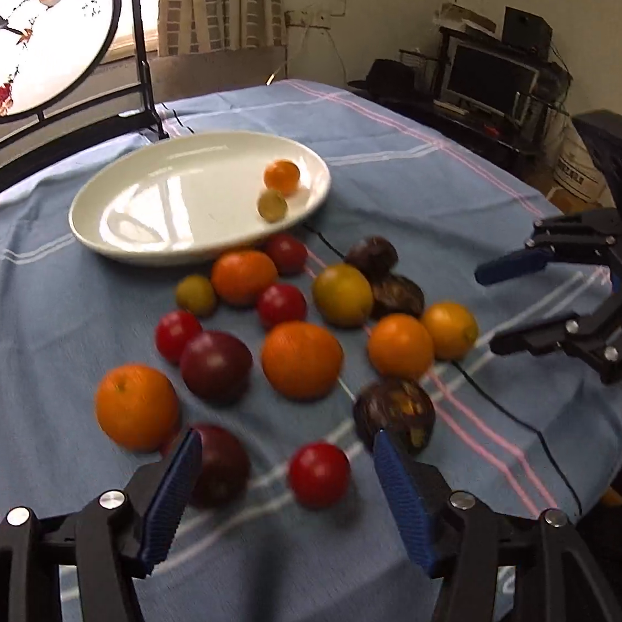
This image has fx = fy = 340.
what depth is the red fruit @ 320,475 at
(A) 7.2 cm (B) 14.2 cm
B
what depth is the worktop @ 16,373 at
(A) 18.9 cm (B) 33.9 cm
A
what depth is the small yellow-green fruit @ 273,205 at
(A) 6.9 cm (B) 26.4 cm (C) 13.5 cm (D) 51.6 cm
B
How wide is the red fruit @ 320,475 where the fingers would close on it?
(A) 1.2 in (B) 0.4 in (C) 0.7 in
A
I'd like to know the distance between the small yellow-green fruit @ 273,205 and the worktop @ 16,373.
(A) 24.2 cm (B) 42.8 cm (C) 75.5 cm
A
